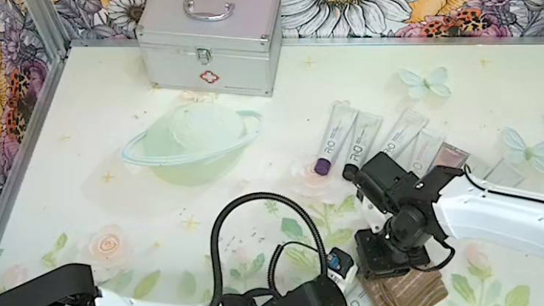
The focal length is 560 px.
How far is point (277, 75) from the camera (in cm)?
117.8
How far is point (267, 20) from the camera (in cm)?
106.0
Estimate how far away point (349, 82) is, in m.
1.168
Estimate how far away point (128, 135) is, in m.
1.091
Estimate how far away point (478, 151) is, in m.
1.056
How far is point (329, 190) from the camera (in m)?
1.000
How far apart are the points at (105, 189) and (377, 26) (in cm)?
66.2
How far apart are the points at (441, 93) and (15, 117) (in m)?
0.852
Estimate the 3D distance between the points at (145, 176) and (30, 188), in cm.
20.9
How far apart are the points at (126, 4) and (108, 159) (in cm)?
34.9
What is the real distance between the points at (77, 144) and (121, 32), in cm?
30.8
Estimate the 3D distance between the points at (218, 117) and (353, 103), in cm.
27.1
